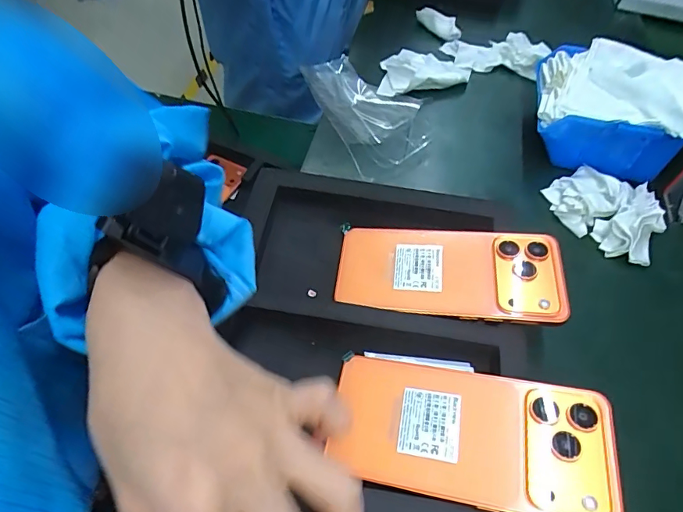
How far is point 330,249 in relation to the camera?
0.362 meters

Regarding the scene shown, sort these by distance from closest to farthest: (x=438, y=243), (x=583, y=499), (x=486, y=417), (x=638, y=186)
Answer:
(x=583, y=499)
(x=486, y=417)
(x=438, y=243)
(x=638, y=186)

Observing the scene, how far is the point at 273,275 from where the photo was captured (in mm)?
335

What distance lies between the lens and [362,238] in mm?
359

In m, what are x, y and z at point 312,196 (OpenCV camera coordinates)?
(-0.024, -0.051, 0.379)

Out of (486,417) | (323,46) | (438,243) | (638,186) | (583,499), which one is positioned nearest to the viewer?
(583,499)

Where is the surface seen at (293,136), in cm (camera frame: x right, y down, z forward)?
(-7.8, -19.3, 72.2)

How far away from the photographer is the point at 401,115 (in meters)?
0.465

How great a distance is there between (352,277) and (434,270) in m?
0.062

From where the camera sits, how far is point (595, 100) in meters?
0.396

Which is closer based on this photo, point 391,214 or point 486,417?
point 486,417

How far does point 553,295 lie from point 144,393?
0.858ft

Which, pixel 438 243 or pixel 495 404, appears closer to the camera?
pixel 495 404

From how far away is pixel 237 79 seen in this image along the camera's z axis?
2.972 ft

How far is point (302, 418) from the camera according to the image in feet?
0.646

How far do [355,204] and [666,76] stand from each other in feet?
1.039

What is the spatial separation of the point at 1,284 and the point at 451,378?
277 millimetres

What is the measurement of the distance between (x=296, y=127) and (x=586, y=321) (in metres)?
0.565

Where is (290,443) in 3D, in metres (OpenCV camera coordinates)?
(-0.021, 0.078, 0.185)

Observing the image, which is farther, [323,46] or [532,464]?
[323,46]

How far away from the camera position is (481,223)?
0.369m

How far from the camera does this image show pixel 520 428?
0.265 meters

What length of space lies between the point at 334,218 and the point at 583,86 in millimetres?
265
